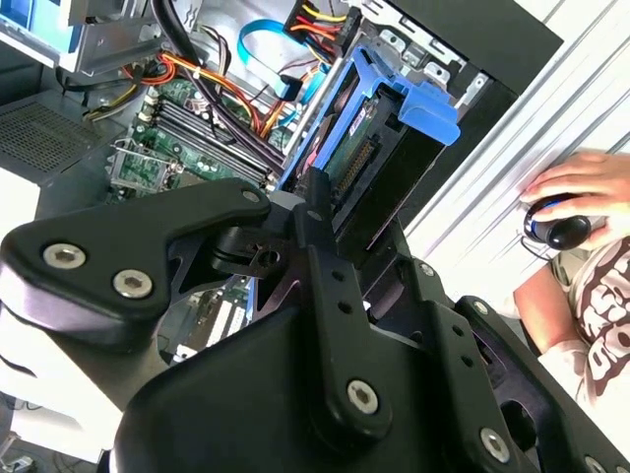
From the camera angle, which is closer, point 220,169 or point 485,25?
point 485,25

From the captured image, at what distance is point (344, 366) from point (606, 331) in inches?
27.92

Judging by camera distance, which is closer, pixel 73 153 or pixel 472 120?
pixel 472 120

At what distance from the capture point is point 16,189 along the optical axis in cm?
31.2

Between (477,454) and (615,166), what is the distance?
45.2 centimetres

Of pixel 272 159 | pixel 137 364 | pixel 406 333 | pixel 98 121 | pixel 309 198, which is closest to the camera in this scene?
pixel 137 364

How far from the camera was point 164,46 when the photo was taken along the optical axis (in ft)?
1.144

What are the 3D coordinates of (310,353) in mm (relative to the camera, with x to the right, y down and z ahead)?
(-1, 22, 73)

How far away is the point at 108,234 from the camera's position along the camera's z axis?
0.075 m

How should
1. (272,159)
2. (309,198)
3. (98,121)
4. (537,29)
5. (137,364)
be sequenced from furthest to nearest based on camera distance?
(98,121) > (272,159) > (537,29) > (309,198) > (137,364)

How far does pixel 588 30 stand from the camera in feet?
1.201

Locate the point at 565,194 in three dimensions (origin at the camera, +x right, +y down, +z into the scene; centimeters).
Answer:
(27.5, -4.3, 42.2)

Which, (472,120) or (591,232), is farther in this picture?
(591,232)

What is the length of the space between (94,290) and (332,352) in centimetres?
4.1

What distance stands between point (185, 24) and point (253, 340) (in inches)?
13.38

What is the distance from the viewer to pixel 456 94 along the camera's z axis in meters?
0.242

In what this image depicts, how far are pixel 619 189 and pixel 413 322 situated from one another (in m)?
0.404

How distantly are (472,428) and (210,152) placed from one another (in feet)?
1.342

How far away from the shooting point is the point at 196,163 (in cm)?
44.1

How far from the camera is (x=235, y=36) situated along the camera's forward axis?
15.14 inches

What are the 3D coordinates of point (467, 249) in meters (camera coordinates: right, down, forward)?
(0.198, 0.020, 0.501)

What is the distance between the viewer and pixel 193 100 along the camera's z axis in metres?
0.394

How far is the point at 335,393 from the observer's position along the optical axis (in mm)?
62
